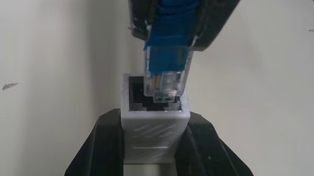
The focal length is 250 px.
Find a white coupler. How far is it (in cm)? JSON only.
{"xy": [154, 130], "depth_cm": 7.8}
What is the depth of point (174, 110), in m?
0.07
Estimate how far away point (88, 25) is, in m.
0.14
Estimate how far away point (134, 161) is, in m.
0.10
